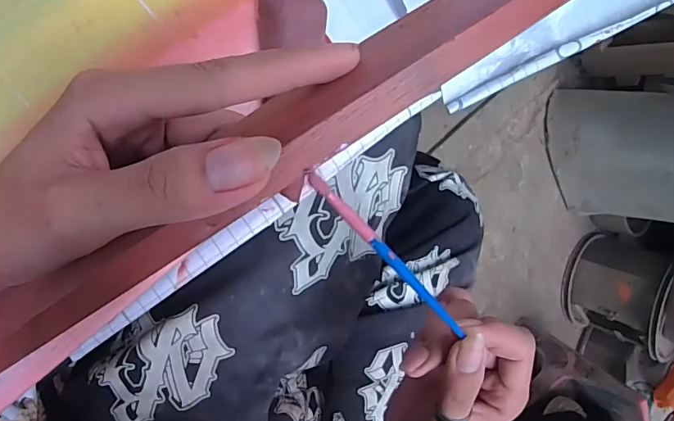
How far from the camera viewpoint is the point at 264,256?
33.9cm

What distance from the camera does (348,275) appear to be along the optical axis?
1.228 ft

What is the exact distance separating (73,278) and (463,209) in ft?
1.622

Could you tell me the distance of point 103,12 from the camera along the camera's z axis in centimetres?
21.0

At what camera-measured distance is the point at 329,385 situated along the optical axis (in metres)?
0.456

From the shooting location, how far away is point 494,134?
129.1 cm

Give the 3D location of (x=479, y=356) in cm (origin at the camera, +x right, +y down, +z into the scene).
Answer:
(7.4, 7.0, 23.8)

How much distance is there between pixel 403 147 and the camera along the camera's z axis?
1.208ft

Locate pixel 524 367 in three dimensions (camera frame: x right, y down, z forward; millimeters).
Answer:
(107, 81, 253)

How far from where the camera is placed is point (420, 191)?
586mm

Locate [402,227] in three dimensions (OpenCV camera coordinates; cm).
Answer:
(7.3, 1.7, 55.7)

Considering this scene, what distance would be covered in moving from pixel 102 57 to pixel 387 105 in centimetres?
14.1

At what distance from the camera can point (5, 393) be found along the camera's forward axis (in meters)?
0.199

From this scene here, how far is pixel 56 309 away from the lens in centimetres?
15.0
